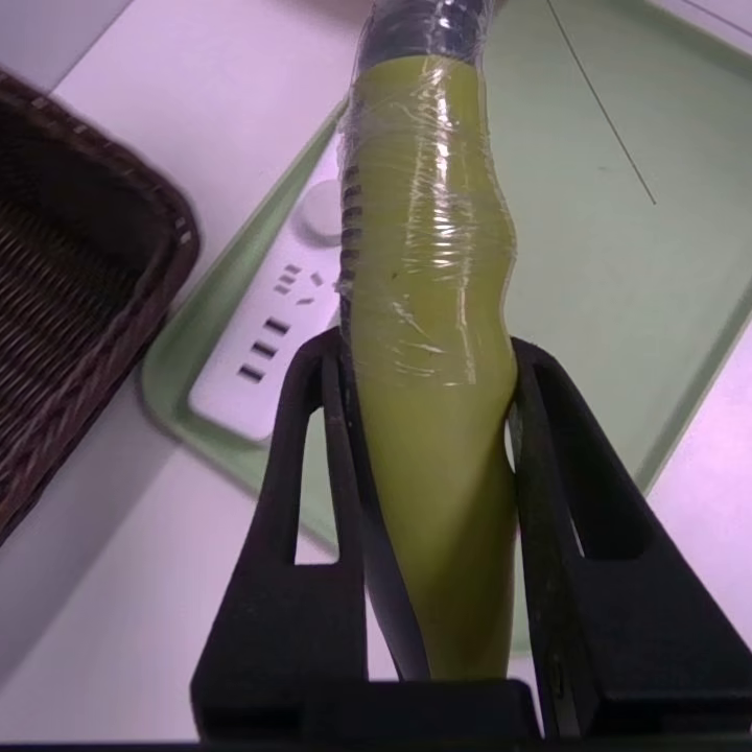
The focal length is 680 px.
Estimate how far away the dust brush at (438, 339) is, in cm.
10.5
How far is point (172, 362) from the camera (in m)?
0.38
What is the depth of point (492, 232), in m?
0.10
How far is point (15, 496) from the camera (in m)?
0.28
